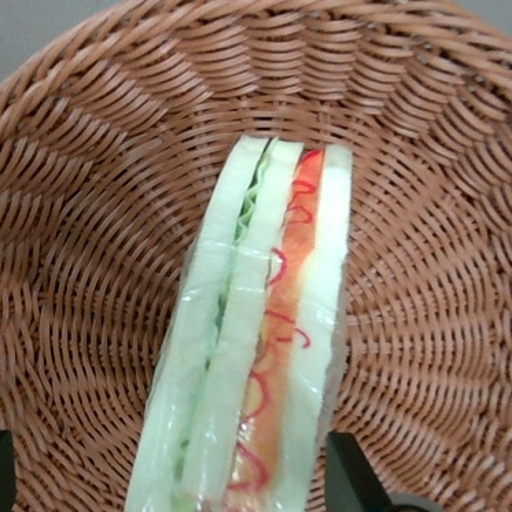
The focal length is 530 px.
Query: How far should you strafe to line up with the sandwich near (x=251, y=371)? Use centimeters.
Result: Right: 2.3 centimeters.
